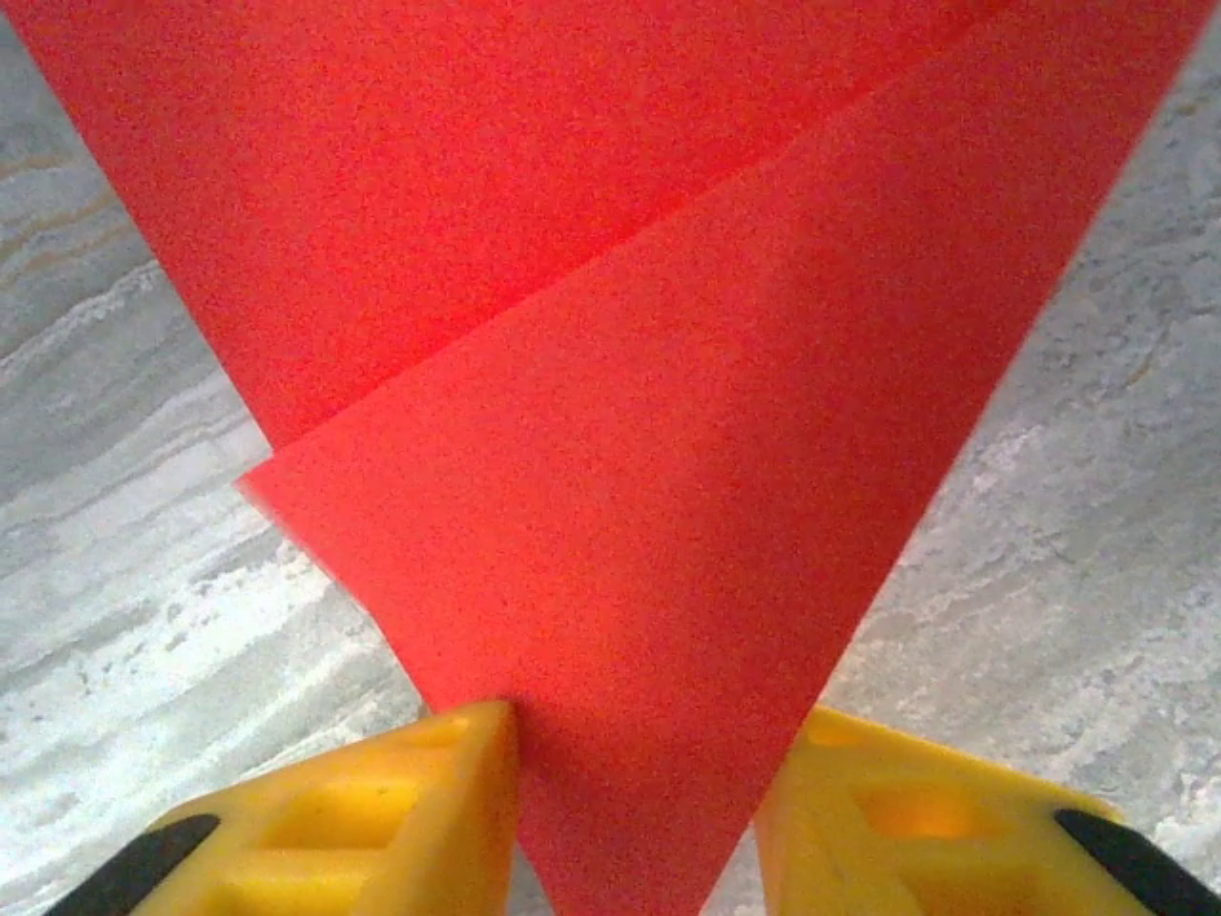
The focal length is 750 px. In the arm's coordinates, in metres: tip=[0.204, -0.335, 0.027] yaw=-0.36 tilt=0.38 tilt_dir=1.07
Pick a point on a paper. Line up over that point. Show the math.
Paper: at (630, 420)
Going straight down, the gripper lands at: (630, 740)
Offset right in the image ≈ 0.000 m
Offset up in the image ≈ 0.040 m
Image right, in the arm's axes = (cos(yaw), sin(yaw)) = (cos(-0.36), sin(-0.36)) = (0.936, -0.352)
Image up, in the arm's axes = (-sin(yaw), cos(yaw)) = (0.352, 0.936)
Move = offset right * image right + offset up * image up = 0.000 * (0.936, -0.352) + 0.040 * (0.352, 0.936) = (0.014, 0.037) m
New position = tip + move = (0.204, -0.335) + (0.014, 0.037) = (0.218, -0.298) m
Distance to move = sqrt(0.014^2 + 0.037^2) = 0.040 m
Lined up before moving (within 0.02 m)? 0.040 >= 0.02, so no
